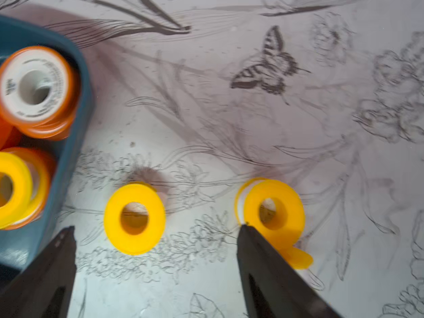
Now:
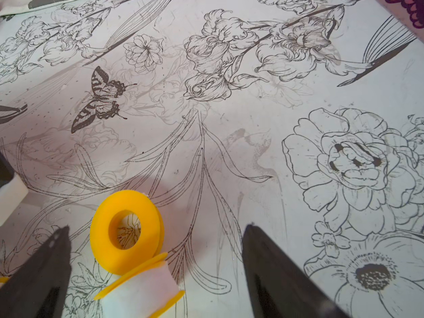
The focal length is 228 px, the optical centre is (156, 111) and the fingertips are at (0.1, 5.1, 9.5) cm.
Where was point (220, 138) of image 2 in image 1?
[367, 176]
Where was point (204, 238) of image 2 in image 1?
[319, 246]
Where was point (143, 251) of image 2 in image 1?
[284, 239]
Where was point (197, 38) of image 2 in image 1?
[394, 57]
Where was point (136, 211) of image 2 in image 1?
[287, 206]
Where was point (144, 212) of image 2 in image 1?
[294, 210]
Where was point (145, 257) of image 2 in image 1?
[283, 244]
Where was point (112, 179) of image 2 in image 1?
[257, 156]
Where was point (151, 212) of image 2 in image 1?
[300, 214]
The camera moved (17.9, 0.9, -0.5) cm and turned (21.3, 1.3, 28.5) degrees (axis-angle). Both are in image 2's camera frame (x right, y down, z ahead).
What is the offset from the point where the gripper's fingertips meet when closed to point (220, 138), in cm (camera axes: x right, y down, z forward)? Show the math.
In image 1: (367, 176)
Lens distortion: small
Without the rotation = (367, 176) rotated by (-21.3, -1.3, -28.5) degrees = (403, 149)
Disparity in x = 403 - 220 = 183 px
Pixels from centre = 403 - 156 = 247 px
Depth = (focal length * move right - pixels from centre * move ahead) / disparity = (228 * 17.9 - 247 * (-0.5)) / 183 = (4081.2 - (-123.5)) / 183 = 4204.7 / 183 = 23.0 cm
Right of the camera = (x - centre x) * depth / focal length = (220 - 156) * 23.0 / 228 = 6.5 cm
Down from the camera = (y - centre y) * depth / focal length = (138 - 111) * 23.0 / 228 = 2.7 cm
Offset = (right, down, depth) - fingertips = (6.5, 2.7, 23.0) - (0.1, 5.1, 9.5) = (6.4, -2.4, 13.5) cm
Is that point where the fingertips would close? no
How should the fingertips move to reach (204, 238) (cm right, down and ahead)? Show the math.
In image 1: (319, 246)
Lens distortion: small
Without the rotation = (319, 246) rotated by (-21.3, -1.3, -28.5) degrees = (431, 253)
Disparity in x = 431 - 204 = 227 px
Pixels from centre = 431 - 156 = 275 px
Depth = (focal length * move right - pixels from centre * move ahead) / disparity = (228 * 17.9 - 275 * (-0.5)) / 227 = (4081.2 - (-137.5)) / 227 = 4218.7 / 227 = 18.6 cm
Right of the camera ~ 3.9 cm
Down from the camera ~ 9.7 cm
Offset = (right, down, depth) - fingertips = (3.9, 9.7, 18.6) - (0.1, 5.1, 9.5) = (3.8, 4.6, 9.1) cm
Is that point where the fingertips would close? no
